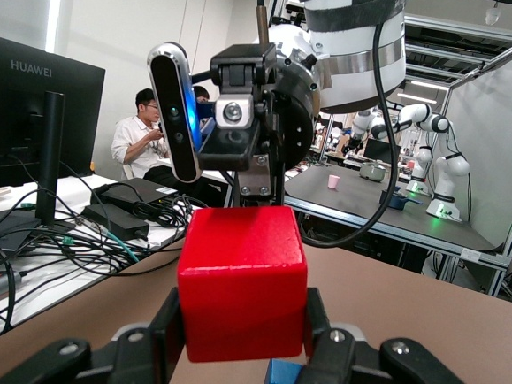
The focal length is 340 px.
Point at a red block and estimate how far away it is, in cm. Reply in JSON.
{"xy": [242, 264], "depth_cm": 13.0}
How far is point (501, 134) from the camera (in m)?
2.248
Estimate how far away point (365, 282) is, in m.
0.952
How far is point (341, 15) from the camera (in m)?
0.295
